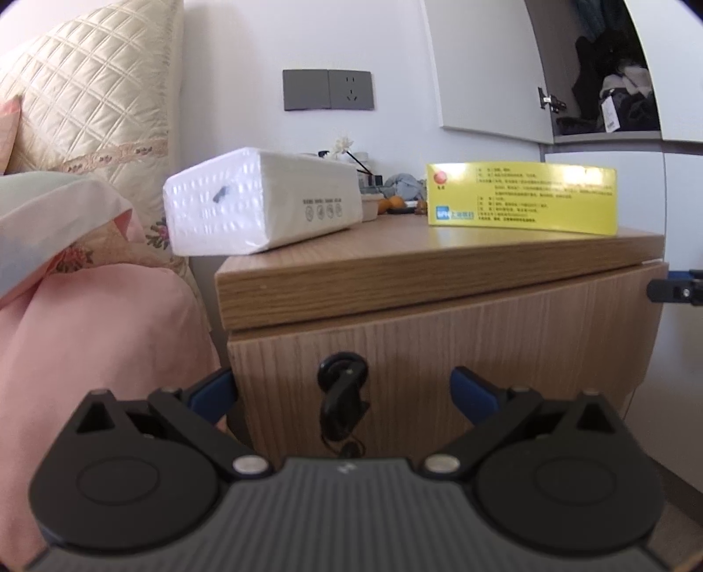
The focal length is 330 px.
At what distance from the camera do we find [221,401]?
0.11 metres

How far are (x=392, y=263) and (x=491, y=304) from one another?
0.05 meters

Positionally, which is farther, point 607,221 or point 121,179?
point 121,179

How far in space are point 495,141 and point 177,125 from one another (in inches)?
25.54

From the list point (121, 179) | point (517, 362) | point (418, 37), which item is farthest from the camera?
point (418, 37)

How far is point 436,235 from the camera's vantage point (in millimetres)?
195

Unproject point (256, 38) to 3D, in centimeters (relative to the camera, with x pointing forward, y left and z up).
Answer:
(44.9, 17.1, 46.9)

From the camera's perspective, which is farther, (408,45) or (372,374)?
(408,45)

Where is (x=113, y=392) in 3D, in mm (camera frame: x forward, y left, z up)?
(141, 132, -56)

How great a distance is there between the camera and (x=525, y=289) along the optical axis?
0.16m

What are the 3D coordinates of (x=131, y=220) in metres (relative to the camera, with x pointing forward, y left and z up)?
(0.250, 0.204, 0.067)

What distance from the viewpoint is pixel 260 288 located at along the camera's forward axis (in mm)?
131

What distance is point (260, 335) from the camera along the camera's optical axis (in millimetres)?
130

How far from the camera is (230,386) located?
12.4 centimetres

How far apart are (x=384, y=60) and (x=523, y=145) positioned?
0.39 meters

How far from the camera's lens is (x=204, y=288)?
0.52 metres

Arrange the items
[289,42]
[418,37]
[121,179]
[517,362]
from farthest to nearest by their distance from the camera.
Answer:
[418,37] > [289,42] > [121,179] > [517,362]

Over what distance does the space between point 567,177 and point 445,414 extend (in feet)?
0.62

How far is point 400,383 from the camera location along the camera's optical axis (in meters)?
0.14

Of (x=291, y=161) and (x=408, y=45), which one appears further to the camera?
(x=408, y=45)

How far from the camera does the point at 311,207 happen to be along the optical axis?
0.20 meters

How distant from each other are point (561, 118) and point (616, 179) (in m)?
0.64

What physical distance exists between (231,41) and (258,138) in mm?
214
